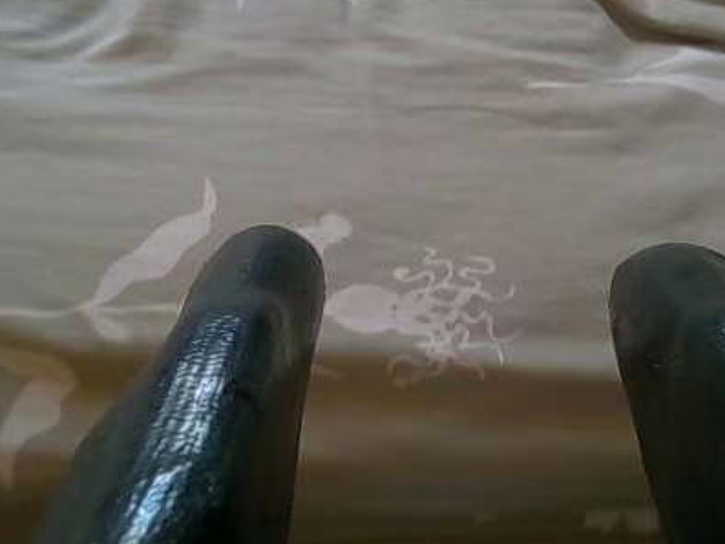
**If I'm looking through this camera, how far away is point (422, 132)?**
about 336 mm

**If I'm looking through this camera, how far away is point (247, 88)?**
about 350 mm

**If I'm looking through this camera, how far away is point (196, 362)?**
about 68 mm

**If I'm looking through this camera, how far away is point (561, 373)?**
about 287 mm

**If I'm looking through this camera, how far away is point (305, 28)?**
about 370 mm

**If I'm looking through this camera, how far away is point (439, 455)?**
about 298 mm

